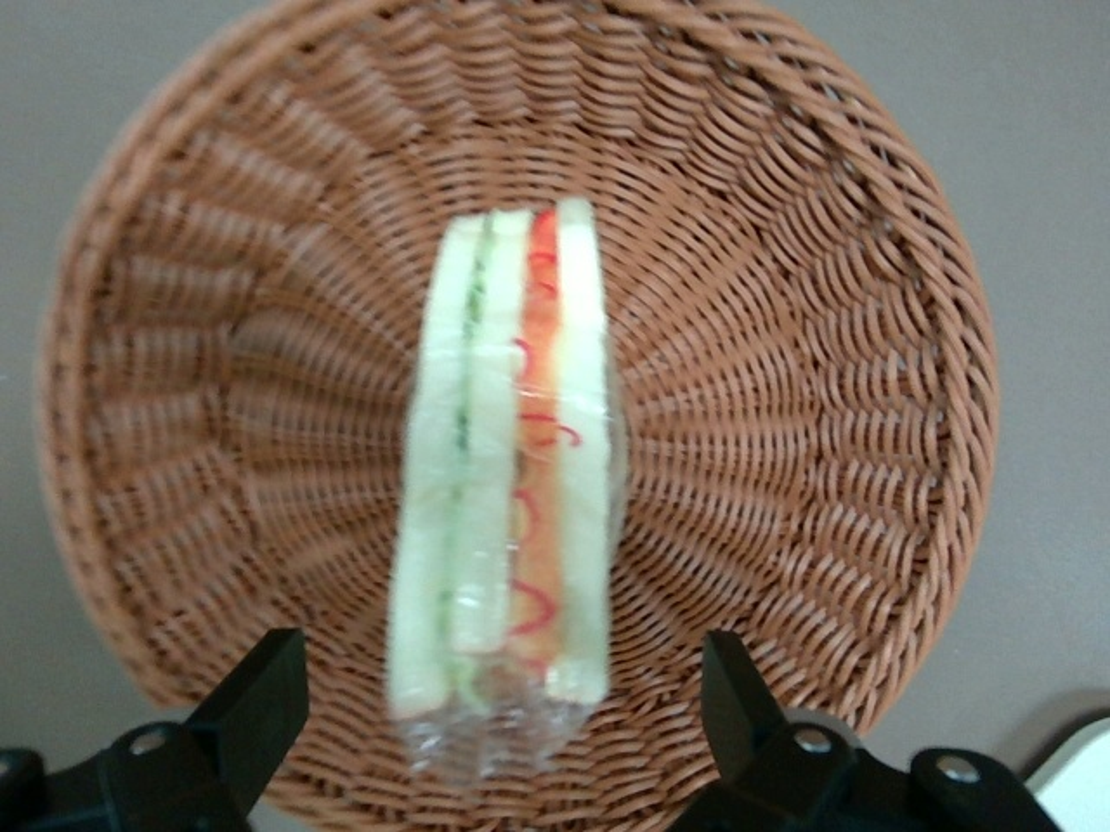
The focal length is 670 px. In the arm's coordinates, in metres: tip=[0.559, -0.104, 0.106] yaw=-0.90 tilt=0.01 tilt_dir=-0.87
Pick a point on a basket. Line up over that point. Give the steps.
Basket: at (800, 319)
Spot straight below the gripper: (509, 640)
Error right in the image ≈ 0.102 m
Error up in the image ≈ 0.075 m
Image right, in the arm's axes = (cos(yaw), sin(yaw)) = (cos(-0.90), sin(-0.90)) = (0.622, -0.783)
Image up, in the arm's axes = (-sin(yaw), cos(yaw)) = (0.783, 0.622)
Move = error right × image right + error up × image up = 0.102 × (0.622, -0.783) + 0.075 × (0.783, 0.622) = (0.122, -0.033) m
New position = tip + move = (0.559, -0.104) + (0.122, -0.033) = (0.681, -0.137) m
Distance to move = √(0.122² + (-0.033)²) = 0.126 m
Lined up to begin with (within 0.02 m)? 0.126 ≥ 0.02, so no
